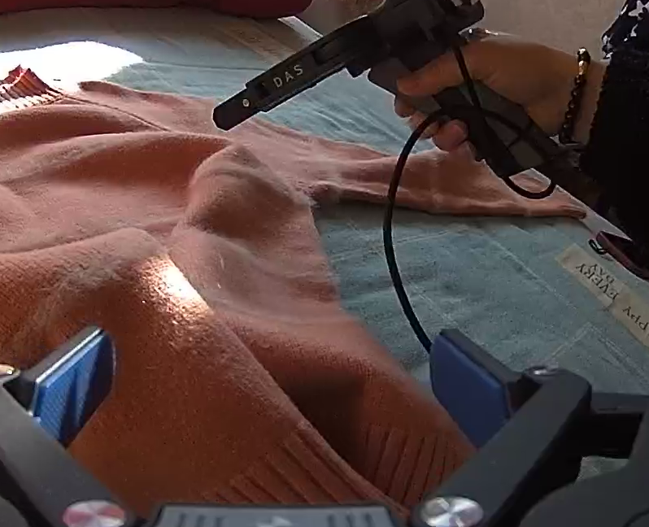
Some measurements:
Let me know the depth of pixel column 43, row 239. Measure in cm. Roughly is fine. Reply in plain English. From where the picture was taken, pixel column 43, row 239 is about 33 cm away.
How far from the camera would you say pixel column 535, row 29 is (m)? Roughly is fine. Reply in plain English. In camera coordinates, pixel column 535, row 29 has a depth of 1.64 m.
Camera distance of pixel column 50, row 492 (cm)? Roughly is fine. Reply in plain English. The z-distance from the camera to pixel column 50, row 492 is 6 cm.
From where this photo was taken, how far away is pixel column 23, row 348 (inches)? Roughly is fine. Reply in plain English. The z-distance from the camera to pixel column 23, row 348 is 7 in.
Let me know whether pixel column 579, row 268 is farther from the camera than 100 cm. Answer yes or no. no
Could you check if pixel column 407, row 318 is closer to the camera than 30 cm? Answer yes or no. no
